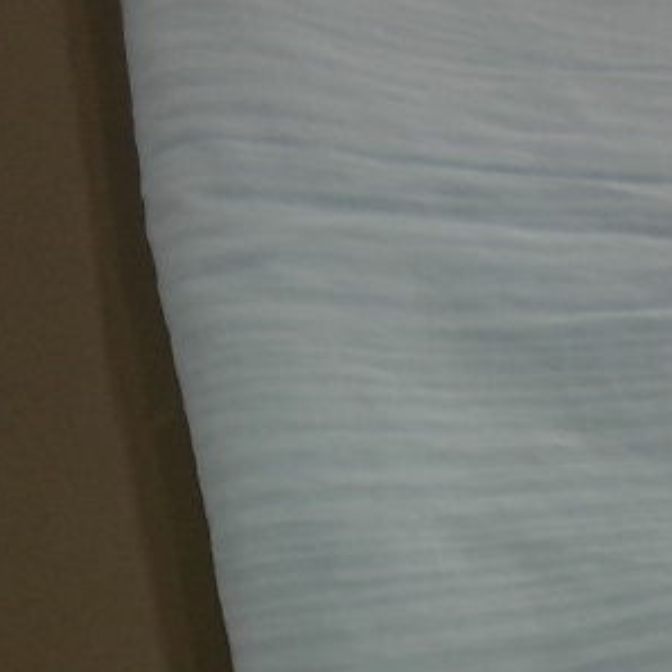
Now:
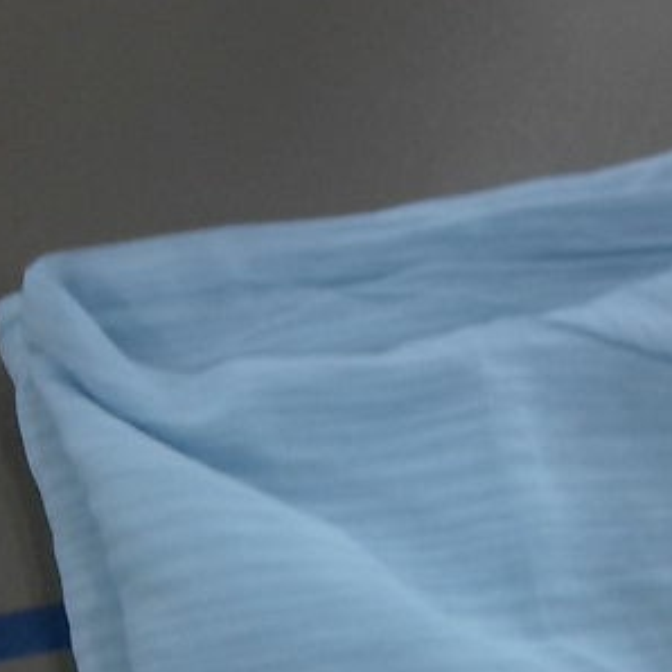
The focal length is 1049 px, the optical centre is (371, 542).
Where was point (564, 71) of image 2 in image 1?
out of view
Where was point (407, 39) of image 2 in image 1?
out of view
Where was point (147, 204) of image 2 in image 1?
out of view
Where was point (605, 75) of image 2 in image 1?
out of view
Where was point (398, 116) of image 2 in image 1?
out of view
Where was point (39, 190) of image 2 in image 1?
out of view
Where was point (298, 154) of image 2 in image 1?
out of view
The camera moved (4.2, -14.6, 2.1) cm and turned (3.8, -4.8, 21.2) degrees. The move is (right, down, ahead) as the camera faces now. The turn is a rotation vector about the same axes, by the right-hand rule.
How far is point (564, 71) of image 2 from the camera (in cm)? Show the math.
Match in image 1: out of view, so can't triangulate
Depth ≈ 27.8 cm
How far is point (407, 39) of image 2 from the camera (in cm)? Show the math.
Match in image 1: out of view, so can't triangulate
Depth ≈ 27.8 cm
